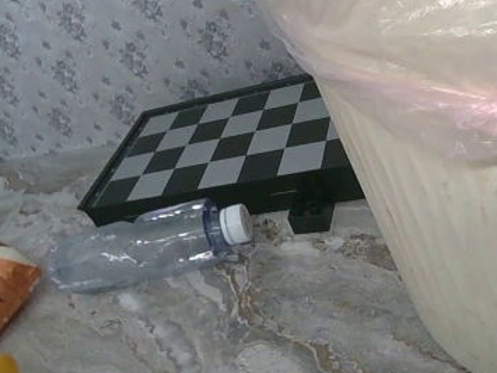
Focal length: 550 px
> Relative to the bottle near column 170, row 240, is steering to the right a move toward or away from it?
Away from.
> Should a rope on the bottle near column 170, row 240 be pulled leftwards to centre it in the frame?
No.
